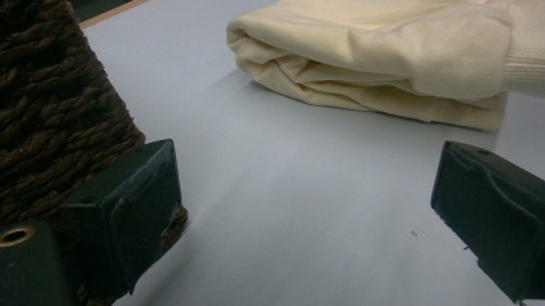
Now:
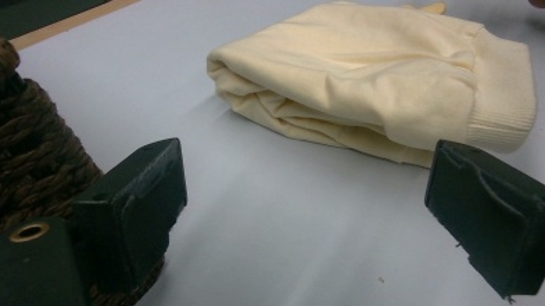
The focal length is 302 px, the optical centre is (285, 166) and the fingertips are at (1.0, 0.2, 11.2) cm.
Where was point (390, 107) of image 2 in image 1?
[417, 51]
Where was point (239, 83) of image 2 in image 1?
[259, 50]
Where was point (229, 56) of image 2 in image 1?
[249, 21]
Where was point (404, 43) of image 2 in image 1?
[429, 1]
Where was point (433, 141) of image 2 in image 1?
[464, 86]
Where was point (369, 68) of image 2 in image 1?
[392, 24]
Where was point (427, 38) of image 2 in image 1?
out of view
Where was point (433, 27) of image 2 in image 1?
out of view
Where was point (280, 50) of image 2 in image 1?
[301, 15]
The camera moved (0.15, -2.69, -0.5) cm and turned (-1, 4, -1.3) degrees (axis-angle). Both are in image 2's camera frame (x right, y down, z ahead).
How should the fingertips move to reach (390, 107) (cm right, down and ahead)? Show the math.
In image 1: (417, 51)
Lens distortion: small
With the camera's turn undone = (417, 51) rotated by (1, -4, 1.3) degrees = (396, 51)
Parallax in y = 51 - 107 = -56 px
Pixels from centre = 51 - 166 = -115 px
Depth = (focal length * move down - pixels from centre * move ahead) / parallax = (302 * (-2.69) - (-115) * (-0.5)) / (-56) = (-812.38 - 57.5) / (-56) = -869.88 / (-56) = 15.5 cm
Right of the camera = (x - centre x) * depth / focal length = (390 - 285) * 15.5 / 302 = 5.4 cm
Down from the camera = (y - centre y) * depth / focal length = (107 - 166) * 15.5 / 302 = -3.0 cm
Offset = (right, down, depth) - fingertips = (5.4, -3.0, 15.5) - (1.0, 0.2, 11.2) = (4.4, -3.2, 4.3) cm
Between the fingers? no
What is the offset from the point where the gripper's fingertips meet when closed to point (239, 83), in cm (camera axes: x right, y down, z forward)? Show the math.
In image 1: (259, 50)
Lens distortion: small
With the camera's turn undone = (259, 50) rotated by (1, -4, 1.3) degrees = (240, 42)
Parallax in y = 42 - 83 = -41 px
Pixels from centre = 42 - 166 = -124 px
Depth = (focal length * move down - pixels from centre * move ahead) / parallax = (302 * (-2.69) - (-124) * (-0.5)) / (-41) = (-812.38 - 62) / (-41) = -874.38 / (-41) = 21.3 cm
Right of the camera = (x - centre x) * depth / focal length = (239 - 285) * 21.3 / 302 = -3.2 cm
Down from the camera = (y - centre y) * depth / focal length = (83 - 166) * 21.3 / 302 = -5.9 cm
Offset = (right, down, depth) - fingertips = (-3.2, -5.9, 21.3) - (1.0, 0.2, 11.2) = (-4.2, -6.1, 10.1) cm
Between the fingers? no
